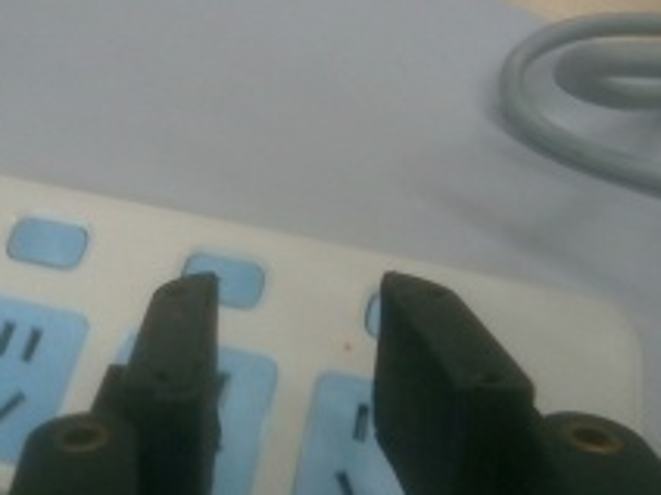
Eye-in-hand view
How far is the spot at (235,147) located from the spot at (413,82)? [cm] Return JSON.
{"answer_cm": 6.2}

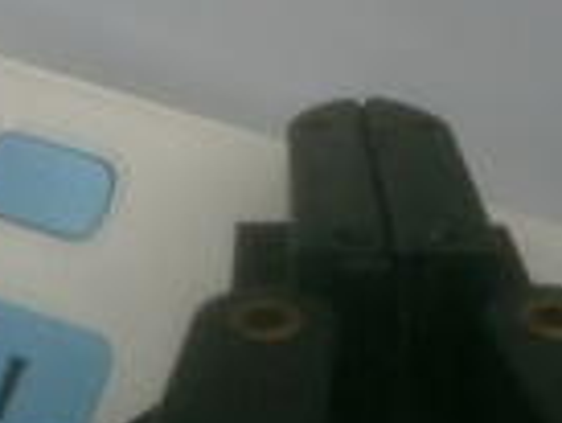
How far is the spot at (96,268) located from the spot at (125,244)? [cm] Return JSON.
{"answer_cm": 0.5}

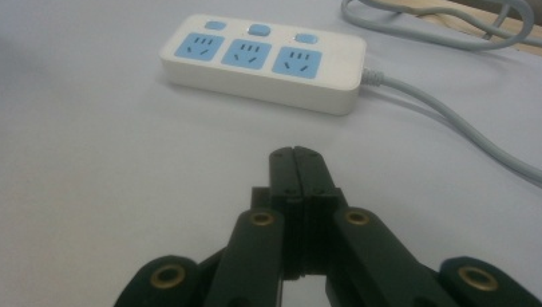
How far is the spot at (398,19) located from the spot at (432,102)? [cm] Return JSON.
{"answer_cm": 13.4}

